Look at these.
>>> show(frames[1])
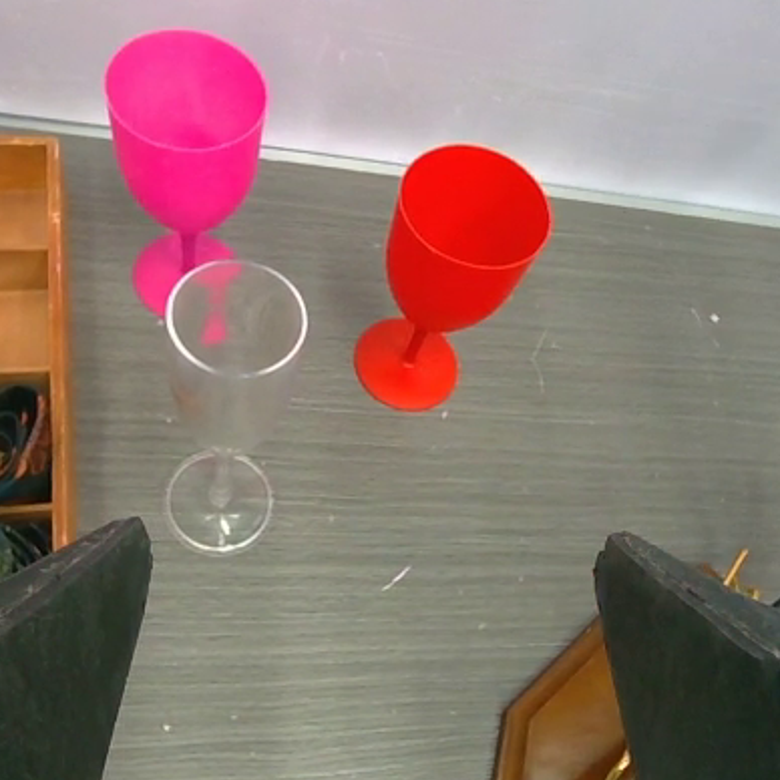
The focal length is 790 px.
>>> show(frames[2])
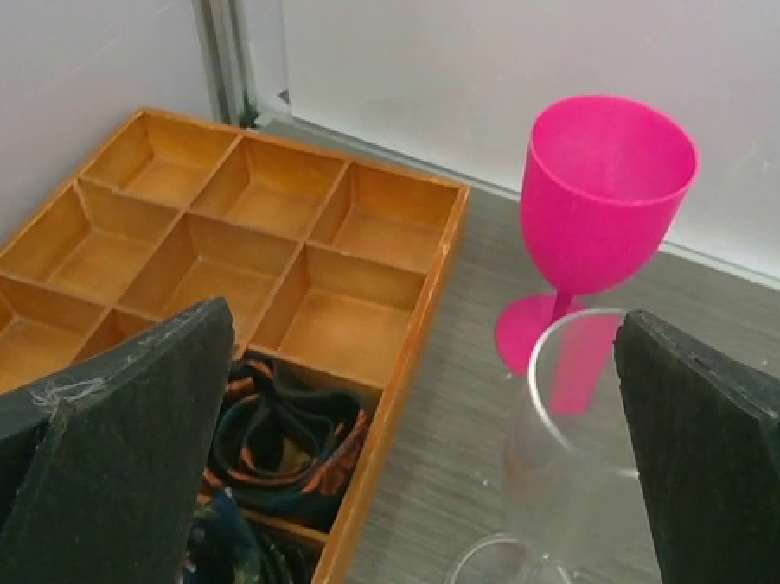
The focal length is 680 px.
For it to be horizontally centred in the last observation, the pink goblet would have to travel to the left.
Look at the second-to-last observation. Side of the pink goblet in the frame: left.
